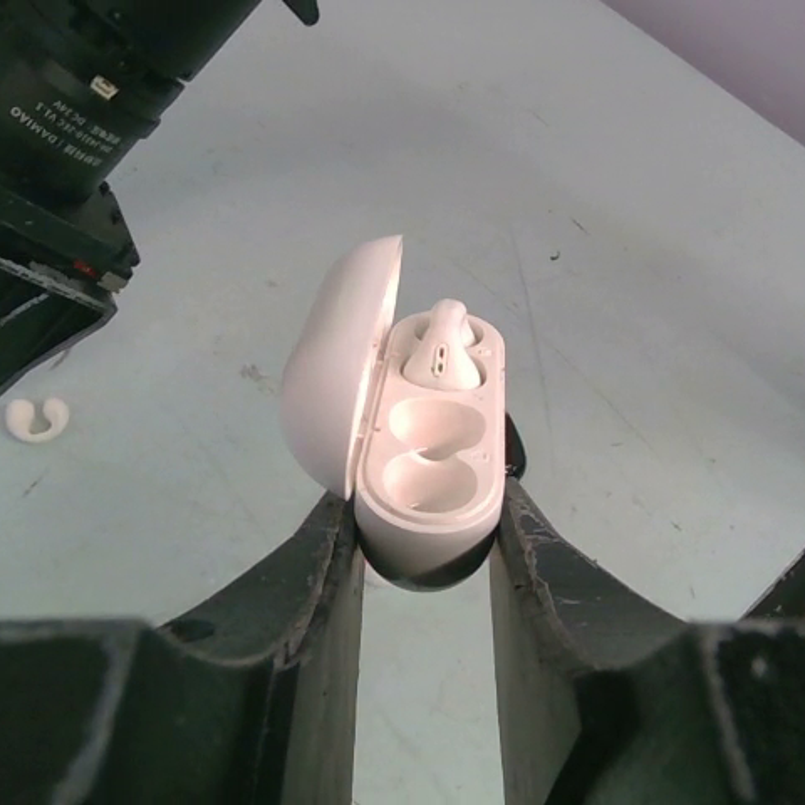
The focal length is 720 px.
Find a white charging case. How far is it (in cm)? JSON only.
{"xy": [398, 443], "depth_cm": 12.0}
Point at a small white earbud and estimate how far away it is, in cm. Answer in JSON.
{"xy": [438, 368], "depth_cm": 13.3}
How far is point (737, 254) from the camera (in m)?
0.57
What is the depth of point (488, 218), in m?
0.53
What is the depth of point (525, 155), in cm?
58.9
